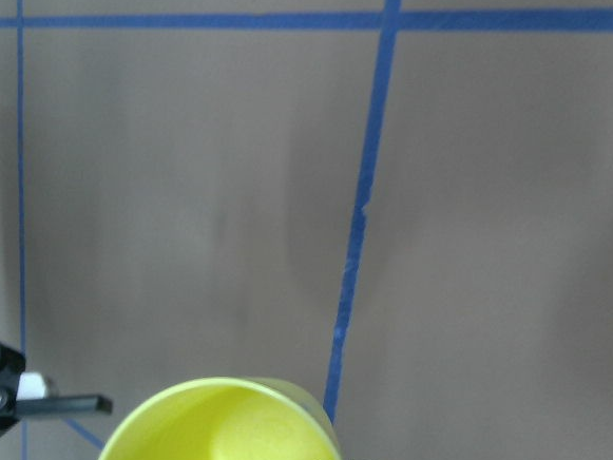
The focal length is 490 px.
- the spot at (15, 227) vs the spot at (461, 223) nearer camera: The spot at (461, 223).
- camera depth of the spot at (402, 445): 0.31 meters.
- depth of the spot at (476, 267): 0.27 meters.
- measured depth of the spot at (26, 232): 0.53 meters.
